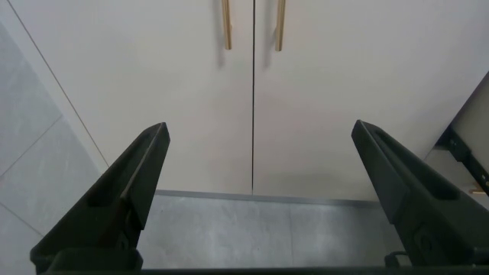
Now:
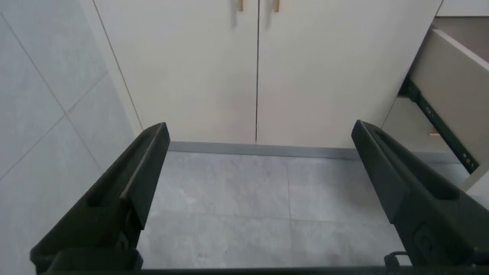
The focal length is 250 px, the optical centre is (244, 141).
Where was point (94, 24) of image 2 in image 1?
[32, 61]
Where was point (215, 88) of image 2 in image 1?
[200, 136]
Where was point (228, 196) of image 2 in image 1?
[219, 258]
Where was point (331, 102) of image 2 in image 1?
[347, 153]
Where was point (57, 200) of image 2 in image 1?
out of view
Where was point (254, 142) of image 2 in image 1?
[251, 192]
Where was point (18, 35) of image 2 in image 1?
out of view
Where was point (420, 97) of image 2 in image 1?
[470, 158]
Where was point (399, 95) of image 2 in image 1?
[437, 146]
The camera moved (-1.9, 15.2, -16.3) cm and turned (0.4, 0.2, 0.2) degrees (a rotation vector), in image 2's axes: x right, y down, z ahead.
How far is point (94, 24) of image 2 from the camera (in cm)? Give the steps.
Same point in image 1: (32, 61)
Lens distortion: small
Corrected for the turn = (32, 61) rotated by (-0.4, -0.2, -0.2) degrees = (31, 63)
Parallax in x = 31 - 94 = -63 px
Pixels from centre = 31 - 244 = -213 px
Depth = (focal length * move right - pixels from centre * move ahead) / parallax = (250 * (-1.9) - (-213) * (-16.3)) / (-63) = (-475 - 3471.9) / (-63) = -3946.9 / (-63) = 62.6 cm
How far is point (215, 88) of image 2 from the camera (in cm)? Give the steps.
Same point in image 1: (200, 136)
Lens distortion: small
Corrected for the turn = (200, 136) rotated by (-0.4, -0.2, -0.2) degrees = (199, 138)
Parallax in y = 138 - 88 = 50 px
Pixels from centre = 138 - 141 = -3 px
Depth = (focal length * move down - pixels from centre * move ahead) / parallax = (250 * 15.2 - (-3) * (-16.3)) / 50 = (3800 - 48.9) / 50 = 3751.1 / 50 = 75.0 cm
